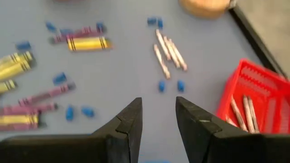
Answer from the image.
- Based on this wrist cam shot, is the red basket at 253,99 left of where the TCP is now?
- no
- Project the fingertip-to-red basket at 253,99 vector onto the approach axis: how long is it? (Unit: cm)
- approx. 17.6 cm
